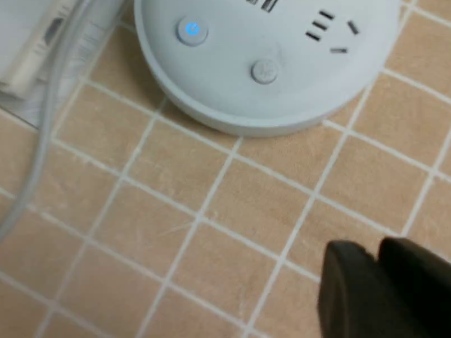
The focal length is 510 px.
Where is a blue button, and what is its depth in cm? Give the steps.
Location: (191, 31)
Endpoints: (176, 31), (208, 31)
Span in pixels = 208 − 176 = 32 px
Real span ≈ 1.6 cm
Depth = focal length × real span / span in pixels = 510 × 1.6 / 32 = 25.5 cm
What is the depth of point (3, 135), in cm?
29.2
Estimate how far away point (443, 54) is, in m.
0.281
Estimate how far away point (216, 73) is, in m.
0.256
